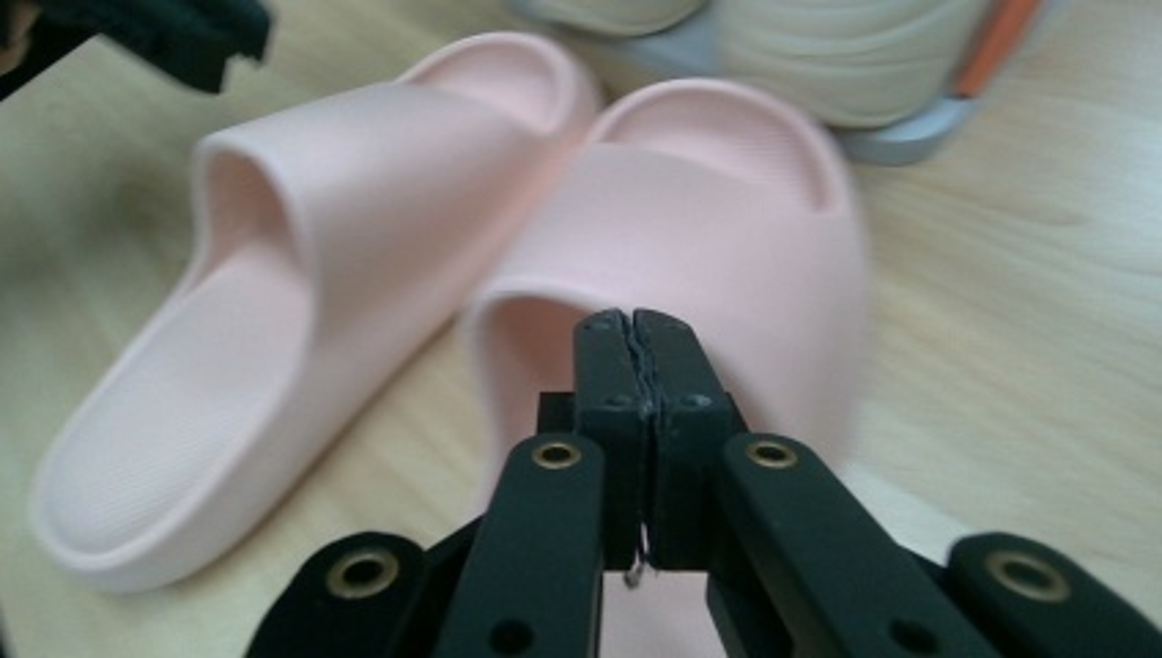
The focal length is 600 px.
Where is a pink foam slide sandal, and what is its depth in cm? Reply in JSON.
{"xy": [368, 193], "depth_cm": 17.7}
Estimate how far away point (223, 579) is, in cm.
20.4
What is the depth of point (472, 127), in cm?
20.3
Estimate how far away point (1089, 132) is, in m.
0.210
